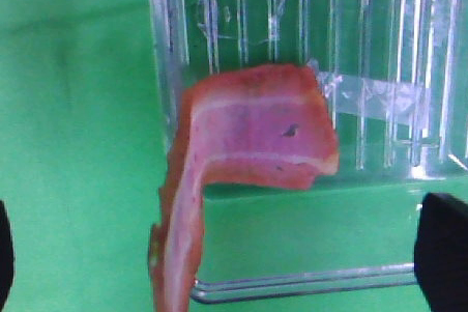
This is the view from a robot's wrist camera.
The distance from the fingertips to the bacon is 2.8 inches.
